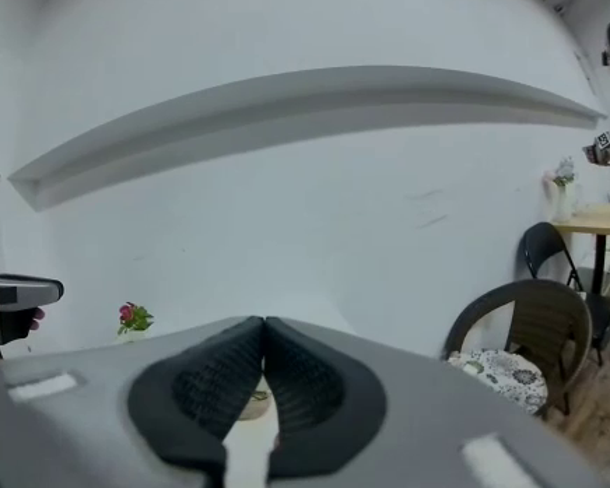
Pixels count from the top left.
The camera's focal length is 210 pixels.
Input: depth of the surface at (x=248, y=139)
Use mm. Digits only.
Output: 627
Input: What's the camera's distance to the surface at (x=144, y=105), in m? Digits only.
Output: 0.411
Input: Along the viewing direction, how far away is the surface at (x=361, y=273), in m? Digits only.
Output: 0.748
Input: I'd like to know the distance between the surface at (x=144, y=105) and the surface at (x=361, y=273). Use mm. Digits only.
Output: 880
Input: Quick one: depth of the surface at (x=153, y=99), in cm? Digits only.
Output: 41.4
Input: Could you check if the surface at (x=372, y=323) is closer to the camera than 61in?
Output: Yep
